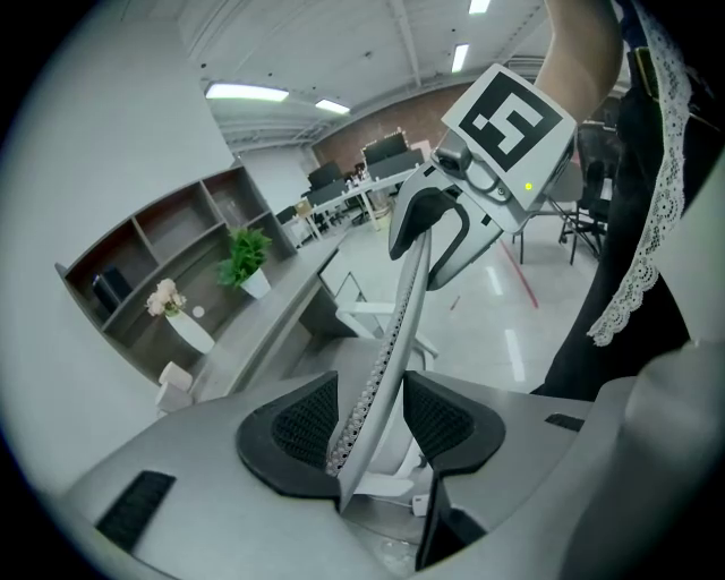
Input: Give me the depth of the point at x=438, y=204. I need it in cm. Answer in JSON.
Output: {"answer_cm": 17}
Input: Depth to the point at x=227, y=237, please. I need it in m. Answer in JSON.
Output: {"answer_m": 0.64}
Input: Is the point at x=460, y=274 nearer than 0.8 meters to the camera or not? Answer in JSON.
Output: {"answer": false}
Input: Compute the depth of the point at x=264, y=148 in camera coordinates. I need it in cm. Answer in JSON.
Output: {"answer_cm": 335}
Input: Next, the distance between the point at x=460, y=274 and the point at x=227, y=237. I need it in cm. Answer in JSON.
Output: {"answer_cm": 157}
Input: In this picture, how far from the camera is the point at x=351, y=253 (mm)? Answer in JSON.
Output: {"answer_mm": 2599}
